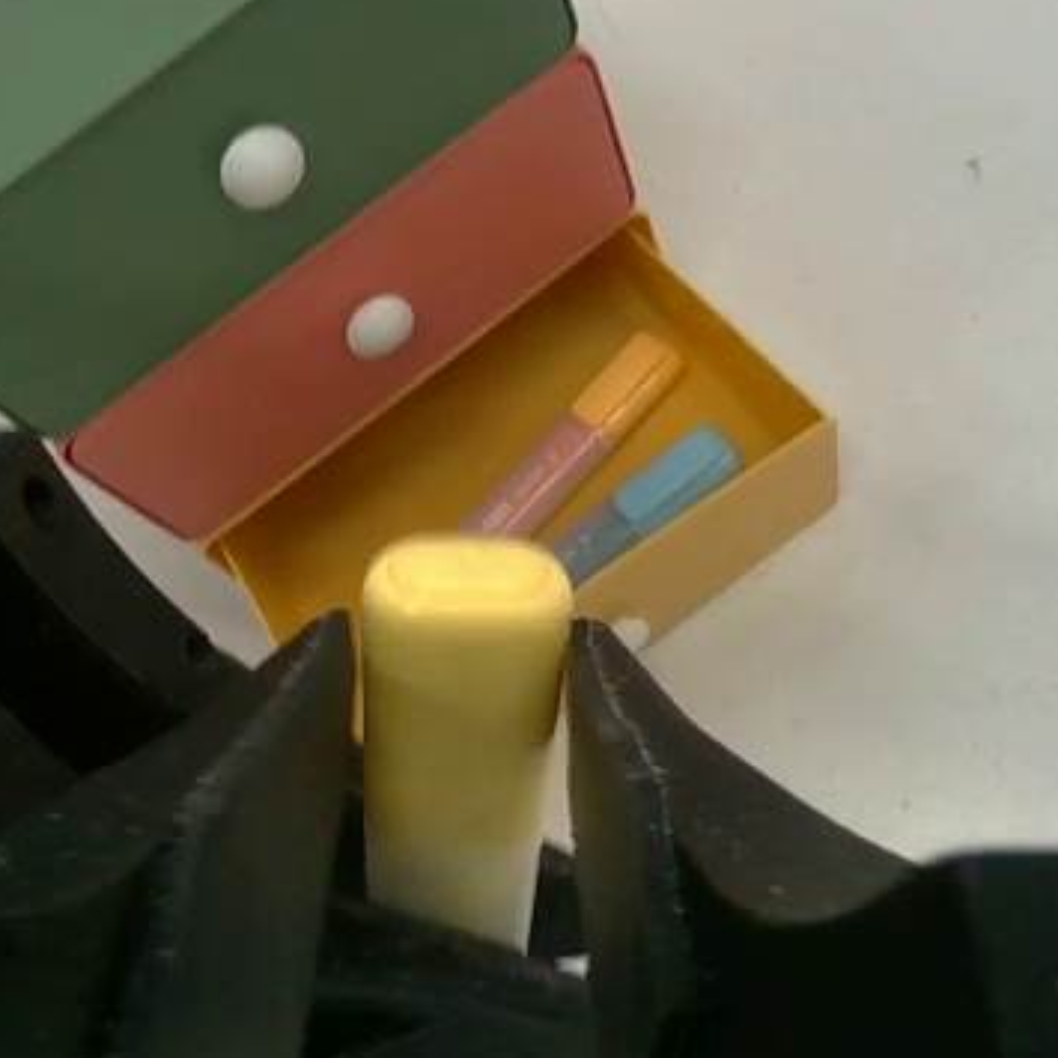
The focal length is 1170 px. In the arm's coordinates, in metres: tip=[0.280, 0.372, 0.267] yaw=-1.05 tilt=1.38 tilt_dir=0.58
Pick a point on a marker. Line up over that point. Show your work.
Marker: at (463, 615)
Where the gripper would land: (458, 651)
Offset right in the image ≈ 0.009 m
Offset up in the image ≈ -0.004 m
Image right, in the arm's axes = (cos(yaw), sin(yaw)) = (cos(-1.05), sin(-1.05)) = (0.498, -0.867)
Image up, in the arm's axes = (-sin(yaw), cos(yaw)) = (0.867, 0.498)
Move = offset right · image right + offset up · image up = 0.009 · (0.498, -0.867) + (-0.004) · (0.867, 0.498) = (0.001, -0.010) m
Target = tip + move = (0.280, 0.372) + (0.001, -0.010) = (0.281, 0.362) m
Length of the move = √(0.001² + (-0.010)²) = 0.010 m
Lined up before the move (within 0.02 m)? 0.010 < 0.02, so yes
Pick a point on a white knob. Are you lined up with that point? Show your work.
White knob: at (263, 162)
Where the gripper would land: (458, 651)
Offset right in the image ≈ -0.073 m
Offset up in the image ≈ 0.154 m
Image right, in the arm's axes = (cos(yaw), sin(yaw)) = (cos(-1.05), sin(-1.05)) = (0.498, -0.867)
Image up, in the arm's axes = (-sin(yaw), cos(yaw)) = (0.867, 0.498)
Move = offset right · image right + offset up · image up = -0.073 · (0.498, -0.867) + 0.154 · (0.867, 0.498) = (0.097, 0.140) m
Target = tip + move = (0.280, 0.372) + (0.097, 0.140) = (0.377, 0.512) m
Length of the move = √(0.097² + 0.140²) = 0.170 m
Lined up (within 0.02 m)? 0.170 ≥ 0.02, so no
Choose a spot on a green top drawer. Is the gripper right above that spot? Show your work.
Green top drawer: at (25, 4)
Where the gripper would land: (458, 651)
Offset right in the image ≈ -0.129 m
Offset up in the image ≈ 0.197 m
Image right, in the arm's axes = (cos(yaw), sin(yaw)) = (cos(-1.05), sin(-1.05)) = (0.498, -0.867)
Image up, in the arm's axes = (-sin(yaw), cos(yaw)) = (0.867, 0.498)
Move = offset right · image right + offset up · image up = -0.129 · (0.498, -0.867) + 0.197 · (0.867, 0.498) = (0.107, 0.210) m
Target = tip + move = (0.280, 0.372) + (0.107, 0.210) = (0.387, 0.582) m
Length of the move = √(0.107² + 0.210²) = 0.236 m
Lined up (within 0.02 m)? 0.236 ≥ 0.02, so no
